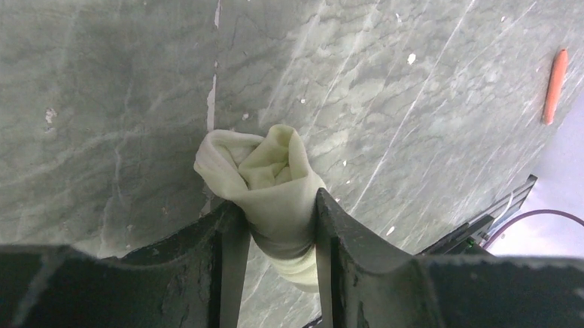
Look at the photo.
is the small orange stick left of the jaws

No

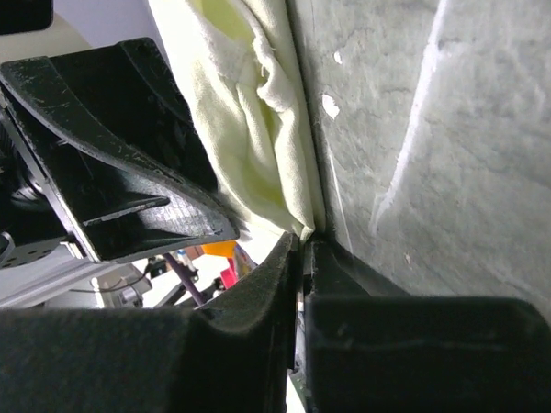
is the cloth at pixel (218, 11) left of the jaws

Yes

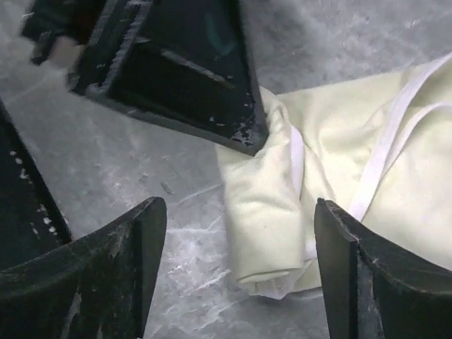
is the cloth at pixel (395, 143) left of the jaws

No

